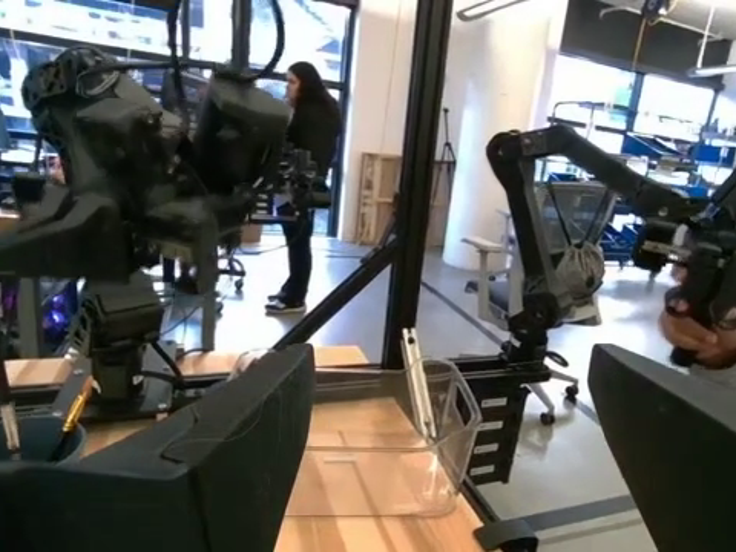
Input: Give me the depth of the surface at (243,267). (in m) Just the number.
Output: 3.76
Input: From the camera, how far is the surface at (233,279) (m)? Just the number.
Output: 3.66
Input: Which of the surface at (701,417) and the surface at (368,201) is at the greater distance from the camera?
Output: surface at (368,201)
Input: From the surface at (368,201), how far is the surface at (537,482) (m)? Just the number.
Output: 3.76
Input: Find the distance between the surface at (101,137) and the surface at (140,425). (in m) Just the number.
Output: 0.39
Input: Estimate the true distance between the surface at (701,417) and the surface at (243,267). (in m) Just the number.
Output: 3.82
